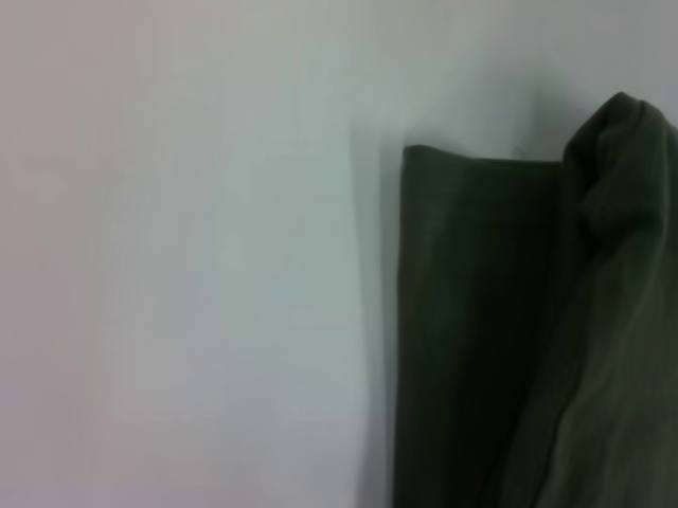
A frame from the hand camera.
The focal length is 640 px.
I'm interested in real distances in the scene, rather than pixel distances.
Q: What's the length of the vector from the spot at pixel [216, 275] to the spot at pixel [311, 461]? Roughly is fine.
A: The distance is about 0.06 meters.
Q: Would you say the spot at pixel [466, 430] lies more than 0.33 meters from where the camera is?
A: no
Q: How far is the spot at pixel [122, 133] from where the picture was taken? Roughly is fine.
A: Roughly 0.16 meters from the viewpoint.
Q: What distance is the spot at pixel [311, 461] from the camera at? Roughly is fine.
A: Its depth is about 0.18 meters.
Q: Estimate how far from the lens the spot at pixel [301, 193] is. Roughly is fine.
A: Approximately 0.18 meters.
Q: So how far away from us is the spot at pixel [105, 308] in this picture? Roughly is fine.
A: Roughly 0.16 meters.
